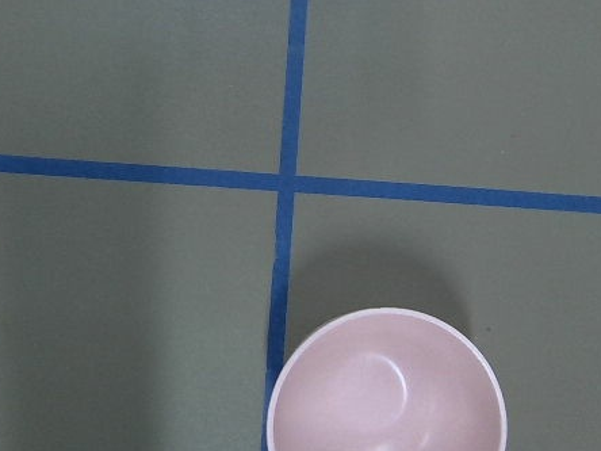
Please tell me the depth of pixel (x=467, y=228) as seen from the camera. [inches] 14.9
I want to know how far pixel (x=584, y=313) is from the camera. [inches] 15.3
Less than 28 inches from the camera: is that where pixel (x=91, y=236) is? yep
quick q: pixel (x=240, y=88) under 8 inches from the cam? nope
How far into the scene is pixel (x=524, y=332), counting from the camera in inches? 15.2
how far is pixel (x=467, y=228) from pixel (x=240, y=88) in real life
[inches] 6.2
